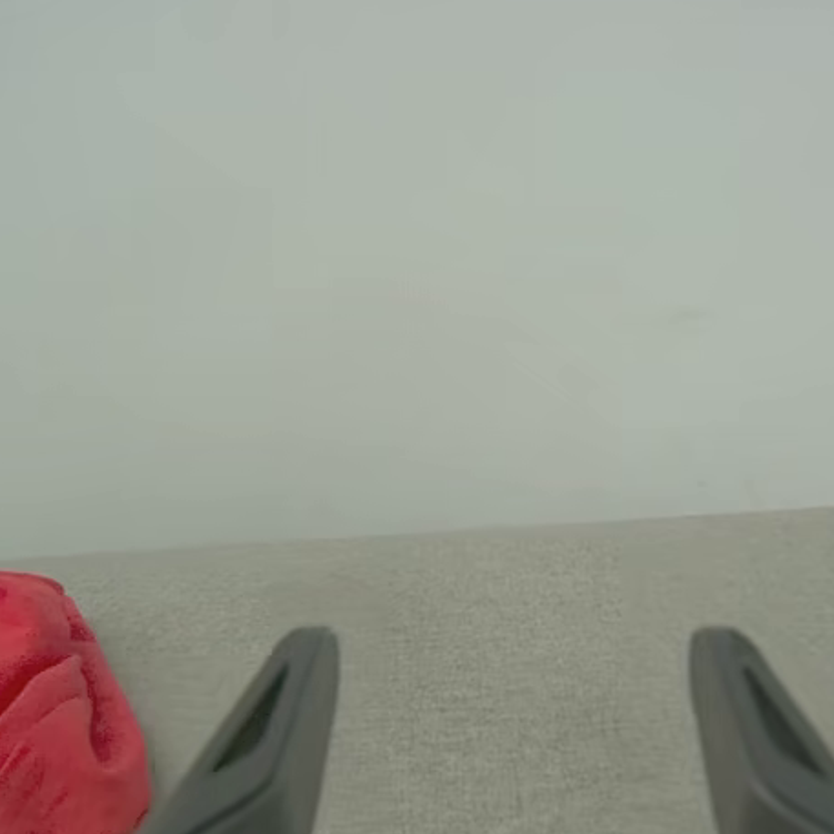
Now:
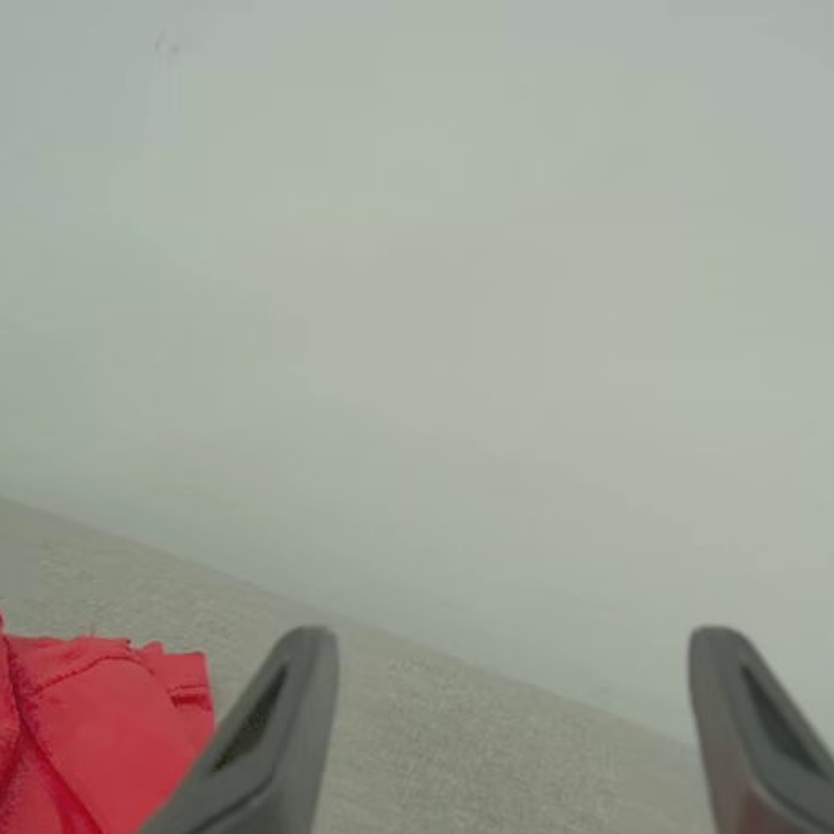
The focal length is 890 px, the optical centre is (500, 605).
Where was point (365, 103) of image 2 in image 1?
[26, 63]
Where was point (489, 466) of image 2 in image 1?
[297, 363]
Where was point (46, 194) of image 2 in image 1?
out of view
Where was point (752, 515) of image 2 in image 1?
[547, 309]
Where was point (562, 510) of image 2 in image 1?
[380, 376]
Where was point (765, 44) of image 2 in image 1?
out of view
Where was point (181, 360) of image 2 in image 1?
out of view
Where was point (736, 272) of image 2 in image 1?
[436, 88]
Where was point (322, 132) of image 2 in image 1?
out of view
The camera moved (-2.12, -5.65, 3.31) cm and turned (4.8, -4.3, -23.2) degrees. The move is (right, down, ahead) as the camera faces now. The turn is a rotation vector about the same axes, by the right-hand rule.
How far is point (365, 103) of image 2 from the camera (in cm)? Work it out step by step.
In image 1: (26, 63)
Lens distortion: too large to triangulate
Depth ≈ 55.2 cm
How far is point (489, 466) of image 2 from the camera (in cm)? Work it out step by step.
In image 1: (297, 363)
Lens distortion: small
Corrected for the turn = (297, 363) rotated by (-4.8, 4.3, 23.2) degrees = (461, 397)
Parallax in y = 397 − 466 = -69 px
Pixels from centre = 397 − 605 = -208 px
Depth = (focal length × move down − pixels from centre × move ahead) ÷ parallax = (890 × (-5.65) − (-208) × 3.31) ÷ (-69) = (-5028.5 − (-688.48)) ÷ (-69) = -4340.02 ÷ (-69) = 62.9 cm
